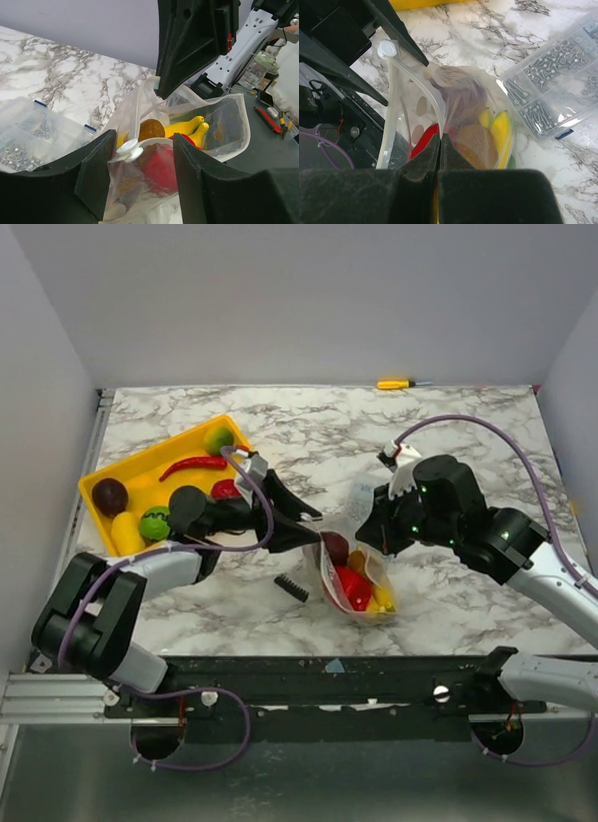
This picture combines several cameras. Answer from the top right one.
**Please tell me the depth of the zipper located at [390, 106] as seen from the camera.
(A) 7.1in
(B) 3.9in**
(A) 7.1in

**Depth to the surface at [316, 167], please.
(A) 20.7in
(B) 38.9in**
(A) 20.7in

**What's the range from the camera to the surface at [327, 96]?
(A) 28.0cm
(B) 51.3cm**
(B) 51.3cm

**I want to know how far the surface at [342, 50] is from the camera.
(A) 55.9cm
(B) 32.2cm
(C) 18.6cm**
(C) 18.6cm

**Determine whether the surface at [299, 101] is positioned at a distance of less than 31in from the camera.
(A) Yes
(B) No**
(A) Yes

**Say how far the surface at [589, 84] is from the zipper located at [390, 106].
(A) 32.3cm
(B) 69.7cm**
(A) 32.3cm

